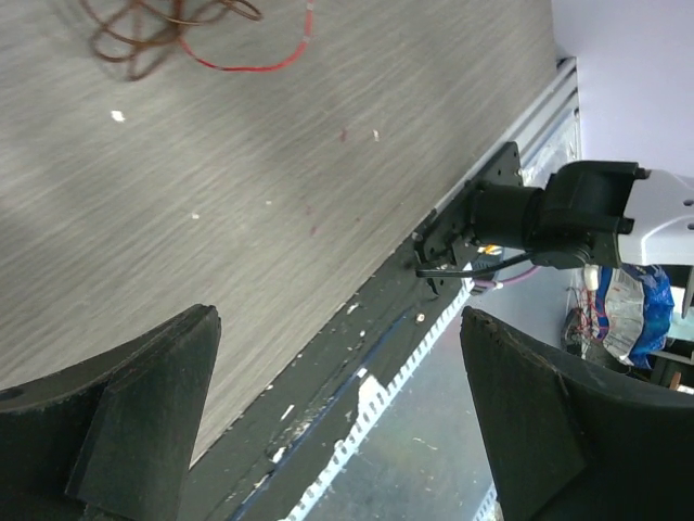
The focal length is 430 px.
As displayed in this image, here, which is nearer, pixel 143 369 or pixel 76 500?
pixel 76 500

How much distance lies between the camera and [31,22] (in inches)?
6.80

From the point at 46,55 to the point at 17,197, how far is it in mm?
61

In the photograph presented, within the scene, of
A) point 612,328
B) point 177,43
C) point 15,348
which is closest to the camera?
point 15,348

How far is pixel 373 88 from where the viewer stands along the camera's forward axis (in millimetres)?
319

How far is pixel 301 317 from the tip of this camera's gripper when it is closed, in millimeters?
163

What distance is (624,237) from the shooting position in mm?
320

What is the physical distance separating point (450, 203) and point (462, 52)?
139 mm

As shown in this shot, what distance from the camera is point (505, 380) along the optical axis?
0.352ft

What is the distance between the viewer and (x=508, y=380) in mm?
106

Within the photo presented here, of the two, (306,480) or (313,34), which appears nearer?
(313,34)

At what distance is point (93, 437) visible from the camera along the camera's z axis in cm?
7.4

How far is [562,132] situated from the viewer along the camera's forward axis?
0.597 meters

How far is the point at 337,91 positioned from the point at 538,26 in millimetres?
343

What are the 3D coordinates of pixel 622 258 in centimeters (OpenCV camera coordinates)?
(21.8, -0.3, 33.4)

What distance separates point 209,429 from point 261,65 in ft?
0.740

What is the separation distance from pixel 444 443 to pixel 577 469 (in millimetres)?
463

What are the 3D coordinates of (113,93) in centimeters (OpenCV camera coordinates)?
(-11.0, -7.9, 19.8)

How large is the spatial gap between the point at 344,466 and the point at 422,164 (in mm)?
275

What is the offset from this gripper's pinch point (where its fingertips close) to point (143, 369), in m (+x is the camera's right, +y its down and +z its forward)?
(-0.041, 0.005, -0.057)

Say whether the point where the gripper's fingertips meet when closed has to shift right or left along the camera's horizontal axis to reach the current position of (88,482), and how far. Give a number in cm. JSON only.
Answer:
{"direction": "left", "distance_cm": 4.2}

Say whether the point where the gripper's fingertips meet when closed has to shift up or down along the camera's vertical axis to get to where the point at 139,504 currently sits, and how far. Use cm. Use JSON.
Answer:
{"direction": "down", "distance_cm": 3.4}

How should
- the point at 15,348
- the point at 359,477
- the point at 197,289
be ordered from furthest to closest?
1. the point at 359,477
2. the point at 197,289
3. the point at 15,348

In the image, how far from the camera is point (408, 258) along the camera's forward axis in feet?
1.268

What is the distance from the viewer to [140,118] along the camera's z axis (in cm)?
20.8

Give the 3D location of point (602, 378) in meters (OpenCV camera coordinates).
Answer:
(0.050, 0.023, 0.083)

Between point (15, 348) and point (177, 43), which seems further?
point (177, 43)
